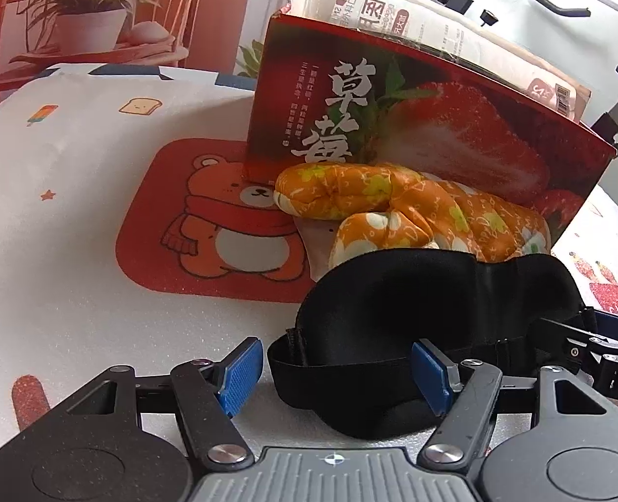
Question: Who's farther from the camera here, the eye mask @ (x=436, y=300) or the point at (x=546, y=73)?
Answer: The point at (x=546, y=73)

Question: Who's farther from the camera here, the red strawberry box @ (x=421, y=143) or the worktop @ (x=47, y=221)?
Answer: The red strawberry box

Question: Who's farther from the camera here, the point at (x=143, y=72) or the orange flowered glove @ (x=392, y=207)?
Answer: The point at (x=143, y=72)

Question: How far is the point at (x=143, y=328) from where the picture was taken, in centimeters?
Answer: ~17.1 cm

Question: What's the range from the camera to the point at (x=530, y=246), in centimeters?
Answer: ~22.3 cm

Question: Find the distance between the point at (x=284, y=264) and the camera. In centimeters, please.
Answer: ~22.6 cm

